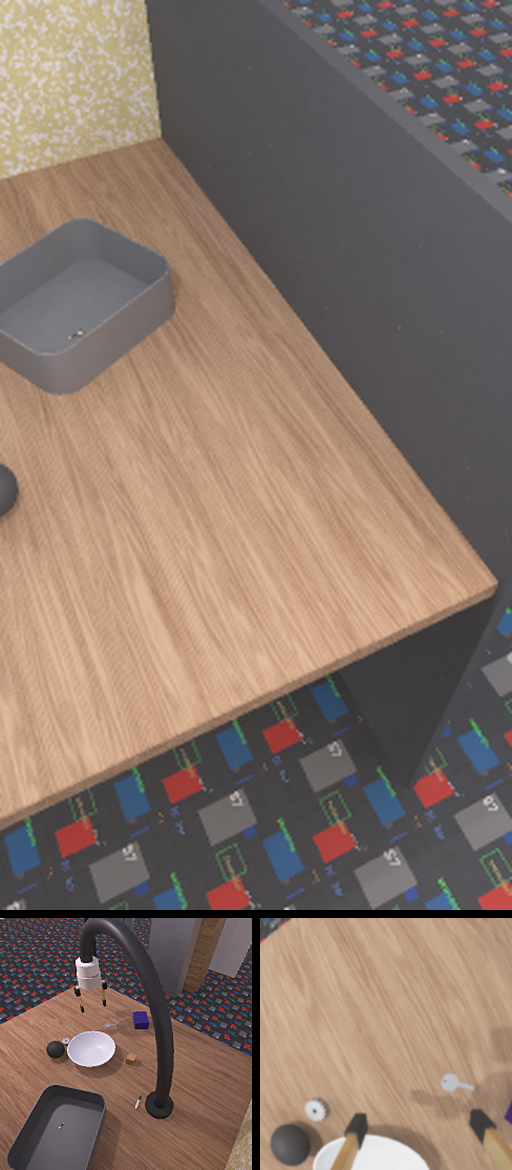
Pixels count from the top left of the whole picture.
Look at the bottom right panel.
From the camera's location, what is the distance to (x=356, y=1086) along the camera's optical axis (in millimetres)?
249

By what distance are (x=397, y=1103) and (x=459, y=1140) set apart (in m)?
0.123

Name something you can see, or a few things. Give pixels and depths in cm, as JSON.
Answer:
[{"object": "ball", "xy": [290, 1144], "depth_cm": 20.1}, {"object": "gear", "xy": [314, 1112], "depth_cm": 24.3}, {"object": "key", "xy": [452, 1083], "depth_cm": 23.9}]

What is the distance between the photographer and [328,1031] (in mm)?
247

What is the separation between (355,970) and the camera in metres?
0.242

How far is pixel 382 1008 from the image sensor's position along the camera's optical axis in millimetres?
242

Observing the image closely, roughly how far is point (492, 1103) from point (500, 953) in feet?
0.792

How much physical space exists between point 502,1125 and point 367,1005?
28.6cm

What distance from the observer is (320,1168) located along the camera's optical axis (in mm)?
220

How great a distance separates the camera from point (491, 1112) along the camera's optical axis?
241 millimetres

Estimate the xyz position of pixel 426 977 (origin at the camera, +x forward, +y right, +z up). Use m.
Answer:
(0.237, 0.052, 0.093)

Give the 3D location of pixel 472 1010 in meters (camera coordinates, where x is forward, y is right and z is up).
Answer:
(0.236, 0.119, 0.051)

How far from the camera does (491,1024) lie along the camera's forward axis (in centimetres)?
23.5

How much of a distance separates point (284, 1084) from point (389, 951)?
248 millimetres

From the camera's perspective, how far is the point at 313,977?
0.245 m
